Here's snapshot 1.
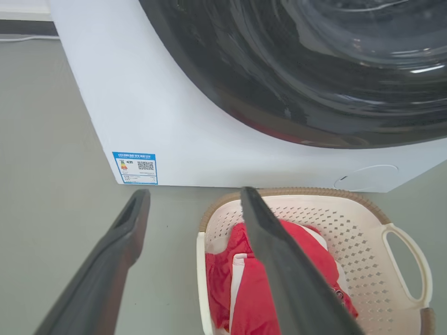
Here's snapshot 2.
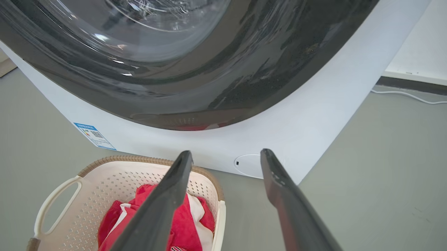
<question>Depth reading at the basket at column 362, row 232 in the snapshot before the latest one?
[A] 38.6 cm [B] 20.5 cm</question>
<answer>[A] 38.6 cm</answer>
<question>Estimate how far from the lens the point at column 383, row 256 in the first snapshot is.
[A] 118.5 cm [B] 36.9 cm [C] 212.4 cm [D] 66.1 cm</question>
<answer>[B] 36.9 cm</answer>
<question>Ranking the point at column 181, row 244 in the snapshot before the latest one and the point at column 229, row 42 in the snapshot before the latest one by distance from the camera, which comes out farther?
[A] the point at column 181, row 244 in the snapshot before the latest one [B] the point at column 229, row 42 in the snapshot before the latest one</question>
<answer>[A] the point at column 181, row 244 in the snapshot before the latest one</answer>
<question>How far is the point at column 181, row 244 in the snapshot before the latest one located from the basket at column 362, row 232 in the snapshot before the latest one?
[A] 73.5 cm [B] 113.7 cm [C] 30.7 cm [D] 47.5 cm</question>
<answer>[C] 30.7 cm</answer>
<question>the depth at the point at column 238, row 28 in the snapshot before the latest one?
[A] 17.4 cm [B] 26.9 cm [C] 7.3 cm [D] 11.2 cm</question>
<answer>[A] 17.4 cm</answer>
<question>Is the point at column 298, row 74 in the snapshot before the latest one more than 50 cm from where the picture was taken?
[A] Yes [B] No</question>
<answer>[B] No</answer>
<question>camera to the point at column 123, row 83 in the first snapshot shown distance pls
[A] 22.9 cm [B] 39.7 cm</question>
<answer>[A] 22.9 cm</answer>
